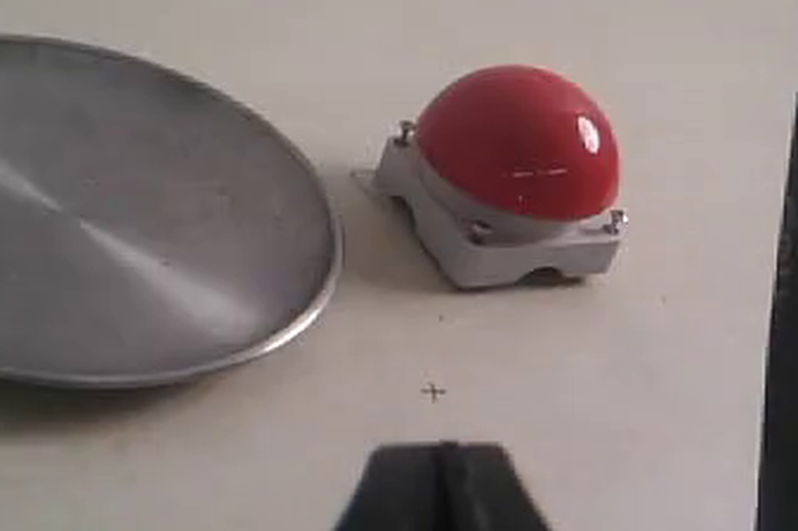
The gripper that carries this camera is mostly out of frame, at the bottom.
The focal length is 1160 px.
Q1. How much reach is still needed along the approach axis to get level with the red button?
A) 0.545 m
B) 0.347 m
A1. B)

Q2. State the distance between the gripper fingertips and the plate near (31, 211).
A) 0.715 m
B) 0.077 m
C) 0.340 m
D) 0.161 m
A2. C)

Q3. Which way should the end effector shift to line up with the red button, left or right?
A) right
B) left
A3. A)

